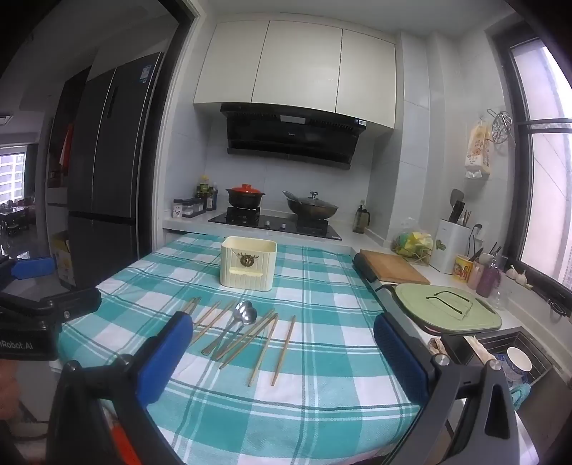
<question>What's the camera depth reading for the point at (x=160, y=175)? I need it in inches. No need to be exact.</question>
<answer>around 38 in</answer>
<question>What's the camera depth reading for the point at (x=321, y=255)? I need it in inches. No need to be exact.</question>
<answer>around 40 in</answer>
<question>What's the camera depth reading for the point at (x=254, y=271)? I need it in inches. No need to be exact.</question>
<answer>around 24 in</answer>
